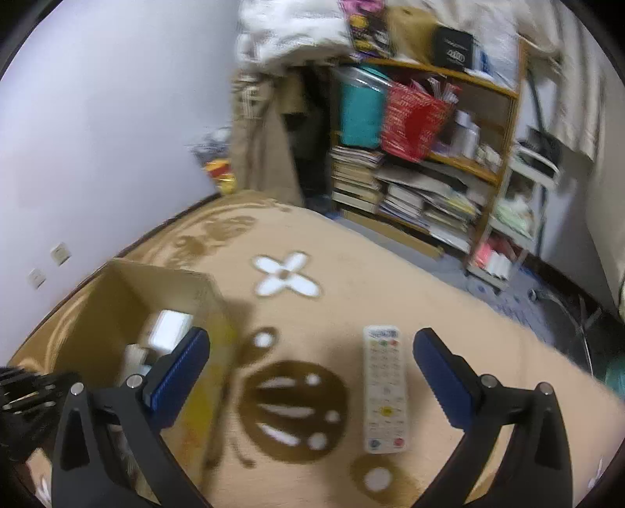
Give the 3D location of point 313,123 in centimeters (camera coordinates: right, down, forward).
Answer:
(1.5, -63.3, 99.2)

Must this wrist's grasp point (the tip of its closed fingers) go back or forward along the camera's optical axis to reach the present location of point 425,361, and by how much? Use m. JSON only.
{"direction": "back", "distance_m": 0.044}

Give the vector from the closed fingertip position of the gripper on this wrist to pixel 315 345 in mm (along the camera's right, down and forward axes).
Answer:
(4, 59, 129)

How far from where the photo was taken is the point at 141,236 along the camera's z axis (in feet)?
3.354

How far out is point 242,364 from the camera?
0.239 meters

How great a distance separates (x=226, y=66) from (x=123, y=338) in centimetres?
127.4

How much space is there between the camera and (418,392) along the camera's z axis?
21.0cm

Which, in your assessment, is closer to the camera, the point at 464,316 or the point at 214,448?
the point at 214,448

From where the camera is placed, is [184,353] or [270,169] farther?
[270,169]

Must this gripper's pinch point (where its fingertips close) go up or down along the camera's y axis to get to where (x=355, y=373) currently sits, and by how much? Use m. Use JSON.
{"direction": "down", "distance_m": 0.084}

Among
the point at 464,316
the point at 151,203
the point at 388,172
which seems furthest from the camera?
the point at 151,203

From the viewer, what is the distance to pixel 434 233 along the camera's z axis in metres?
0.900

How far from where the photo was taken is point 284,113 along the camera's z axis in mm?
878

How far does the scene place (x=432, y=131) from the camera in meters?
0.624

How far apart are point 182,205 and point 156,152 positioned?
33.5cm

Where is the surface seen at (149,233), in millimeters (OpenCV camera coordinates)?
(-841, -142, 1050)

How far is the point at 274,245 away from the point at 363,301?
0.168 metres

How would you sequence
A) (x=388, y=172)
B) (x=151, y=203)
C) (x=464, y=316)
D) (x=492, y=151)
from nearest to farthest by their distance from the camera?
(x=464, y=316), (x=492, y=151), (x=388, y=172), (x=151, y=203)

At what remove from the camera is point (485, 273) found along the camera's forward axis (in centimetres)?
80.0

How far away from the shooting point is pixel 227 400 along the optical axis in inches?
8.29

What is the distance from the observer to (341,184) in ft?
3.373

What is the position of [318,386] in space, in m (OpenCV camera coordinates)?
(0.008, 0.130, 0.224)

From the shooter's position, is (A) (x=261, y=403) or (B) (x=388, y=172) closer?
(A) (x=261, y=403)

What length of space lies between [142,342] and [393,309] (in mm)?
329

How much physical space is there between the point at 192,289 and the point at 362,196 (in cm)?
91.7

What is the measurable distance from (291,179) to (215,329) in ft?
3.126

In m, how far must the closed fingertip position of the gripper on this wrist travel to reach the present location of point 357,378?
0.141
